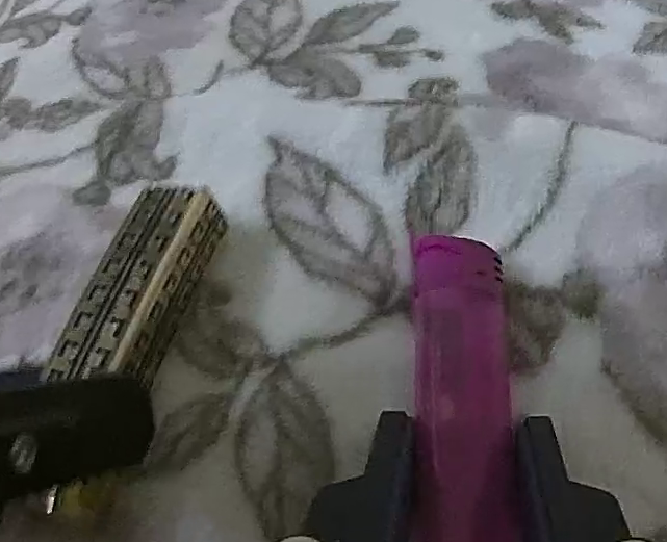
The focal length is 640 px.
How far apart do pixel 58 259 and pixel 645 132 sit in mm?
169

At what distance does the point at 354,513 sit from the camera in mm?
91

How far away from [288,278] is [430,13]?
0.113m

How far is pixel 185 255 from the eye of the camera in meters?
0.143

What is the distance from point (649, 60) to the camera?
7.35 inches

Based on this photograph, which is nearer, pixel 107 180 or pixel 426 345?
pixel 426 345

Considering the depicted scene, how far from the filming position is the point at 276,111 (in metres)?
0.179

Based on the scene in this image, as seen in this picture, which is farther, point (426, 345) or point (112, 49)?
point (112, 49)

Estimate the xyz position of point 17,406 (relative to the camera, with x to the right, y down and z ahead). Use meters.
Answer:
(-0.051, 0.021, 0.091)

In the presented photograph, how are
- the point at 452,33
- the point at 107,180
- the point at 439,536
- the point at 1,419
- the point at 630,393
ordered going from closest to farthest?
the point at 1,419
the point at 439,536
the point at 630,393
the point at 107,180
the point at 452,33

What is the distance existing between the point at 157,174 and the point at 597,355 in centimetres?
12.4

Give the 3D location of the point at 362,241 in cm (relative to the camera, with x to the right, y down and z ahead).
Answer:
(0.7, -0.7, 15.5)

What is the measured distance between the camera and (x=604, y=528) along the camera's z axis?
0.266 ft

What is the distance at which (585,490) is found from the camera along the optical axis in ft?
0.298

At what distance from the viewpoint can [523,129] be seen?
0.161m

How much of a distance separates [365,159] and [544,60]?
0.074 m

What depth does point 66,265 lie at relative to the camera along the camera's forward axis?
159mm

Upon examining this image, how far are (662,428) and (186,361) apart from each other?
10.6 centimetres

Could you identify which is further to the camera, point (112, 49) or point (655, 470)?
point (112, 49)

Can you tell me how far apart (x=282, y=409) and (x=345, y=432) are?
0.047 feet

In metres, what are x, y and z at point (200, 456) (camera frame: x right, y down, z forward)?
(-0.029, 0.038, 0.129)

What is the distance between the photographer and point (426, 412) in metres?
0.120

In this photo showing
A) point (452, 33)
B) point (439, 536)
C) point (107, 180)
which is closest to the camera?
point (439, 536)
